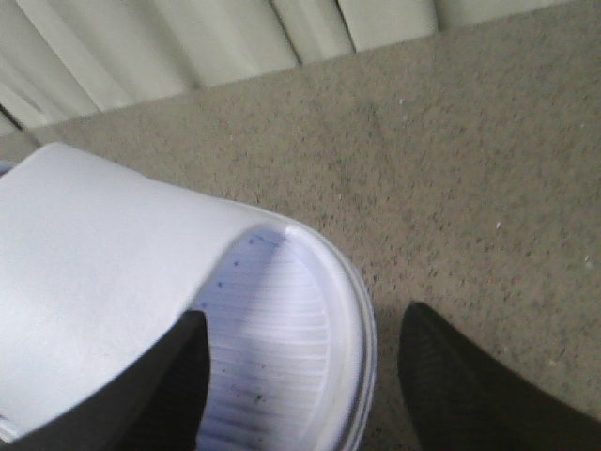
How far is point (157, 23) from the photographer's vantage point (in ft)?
2.002

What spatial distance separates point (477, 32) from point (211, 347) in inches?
17.20

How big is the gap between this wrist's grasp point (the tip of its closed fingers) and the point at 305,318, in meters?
0.043

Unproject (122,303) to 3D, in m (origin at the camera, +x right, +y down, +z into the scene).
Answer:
(-0.057, 0.028, 0.146)

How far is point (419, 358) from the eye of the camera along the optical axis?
10.0cm

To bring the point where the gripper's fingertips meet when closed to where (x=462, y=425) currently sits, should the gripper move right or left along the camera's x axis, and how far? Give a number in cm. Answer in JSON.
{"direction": "right", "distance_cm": 2.6}

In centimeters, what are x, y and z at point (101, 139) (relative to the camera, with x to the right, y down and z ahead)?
(-29.8, -11.2, 68.1)

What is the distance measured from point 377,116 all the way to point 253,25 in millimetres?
218

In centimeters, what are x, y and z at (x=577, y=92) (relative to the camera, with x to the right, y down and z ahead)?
(21.3, -9.6, 36.2)

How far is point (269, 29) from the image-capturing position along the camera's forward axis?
55.5 centimetres

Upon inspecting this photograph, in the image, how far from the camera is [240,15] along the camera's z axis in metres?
0.551

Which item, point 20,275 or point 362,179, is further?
point 362,179

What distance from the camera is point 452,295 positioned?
0.955ft

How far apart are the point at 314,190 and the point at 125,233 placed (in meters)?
0.263

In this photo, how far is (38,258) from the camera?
160 mm

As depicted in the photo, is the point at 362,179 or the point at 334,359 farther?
the point at 362,179

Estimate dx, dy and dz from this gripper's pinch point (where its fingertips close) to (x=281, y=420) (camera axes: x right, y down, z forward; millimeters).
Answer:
(-8, 32, 27)

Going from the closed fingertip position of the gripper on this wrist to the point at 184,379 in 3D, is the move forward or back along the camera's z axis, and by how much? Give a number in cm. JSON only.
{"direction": "back", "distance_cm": 2.4}

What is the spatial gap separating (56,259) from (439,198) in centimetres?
26.6

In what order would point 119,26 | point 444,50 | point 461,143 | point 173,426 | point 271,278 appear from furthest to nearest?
point 119,26
point 444,50
point 461,143
point 271,278
point 173,426

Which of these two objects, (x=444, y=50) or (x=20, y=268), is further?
(x=444, y=50)

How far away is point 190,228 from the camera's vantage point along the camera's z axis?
0.160 meters

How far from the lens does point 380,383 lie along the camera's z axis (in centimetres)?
27.3

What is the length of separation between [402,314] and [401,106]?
0.224 m

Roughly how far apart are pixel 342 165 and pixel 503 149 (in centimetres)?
13.5

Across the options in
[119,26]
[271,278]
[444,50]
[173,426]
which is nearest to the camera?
[173,426]

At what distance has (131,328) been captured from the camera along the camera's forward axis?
5.53 inches
